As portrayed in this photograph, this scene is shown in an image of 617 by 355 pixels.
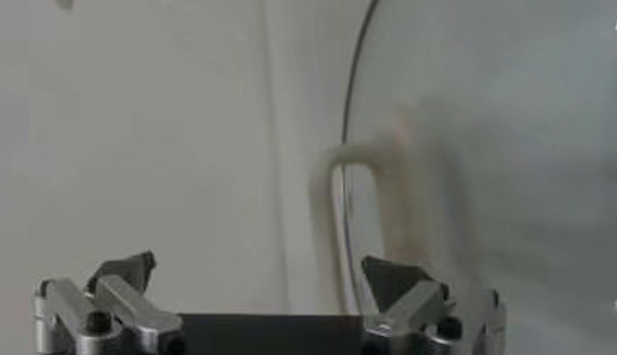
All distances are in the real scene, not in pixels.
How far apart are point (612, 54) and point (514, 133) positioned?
0.054 meters

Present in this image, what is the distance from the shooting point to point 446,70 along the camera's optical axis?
0.870 feet

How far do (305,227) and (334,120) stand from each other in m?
0.140

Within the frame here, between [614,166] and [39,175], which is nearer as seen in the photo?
[614,166]

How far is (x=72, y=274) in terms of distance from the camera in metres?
0.549

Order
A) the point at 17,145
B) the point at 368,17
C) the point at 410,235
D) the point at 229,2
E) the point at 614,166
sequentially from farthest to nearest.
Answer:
the point at 229,2, the point at 17,145, the point at 368,17, the point at 410,235, the point at 614,166

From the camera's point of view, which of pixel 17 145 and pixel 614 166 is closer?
pixel 614 166

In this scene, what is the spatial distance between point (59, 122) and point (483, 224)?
462 mm

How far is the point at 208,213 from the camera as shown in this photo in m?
0.584

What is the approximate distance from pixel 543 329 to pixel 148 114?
454 mm

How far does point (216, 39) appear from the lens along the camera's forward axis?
58.8 cm

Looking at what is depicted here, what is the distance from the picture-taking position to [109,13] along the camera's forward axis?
22.06 inches

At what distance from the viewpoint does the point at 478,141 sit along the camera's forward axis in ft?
0.815

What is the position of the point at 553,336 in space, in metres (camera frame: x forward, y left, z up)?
(0.222, -0.092, -0.060)

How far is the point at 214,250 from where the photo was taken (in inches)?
23.01

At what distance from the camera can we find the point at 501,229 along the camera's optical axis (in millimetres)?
242

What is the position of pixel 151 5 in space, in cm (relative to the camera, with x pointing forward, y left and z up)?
(57.2, 17.7, 19.3)

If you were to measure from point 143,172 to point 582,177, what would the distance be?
46.1 centimetres

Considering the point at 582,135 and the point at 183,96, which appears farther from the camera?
the point at 183,96

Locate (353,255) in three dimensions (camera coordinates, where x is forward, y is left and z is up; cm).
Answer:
(40.7, -3.2, -5.7)

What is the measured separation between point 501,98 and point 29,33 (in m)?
0.509

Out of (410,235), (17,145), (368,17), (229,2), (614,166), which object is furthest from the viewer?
(229,2)

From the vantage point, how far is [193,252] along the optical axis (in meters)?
0.579
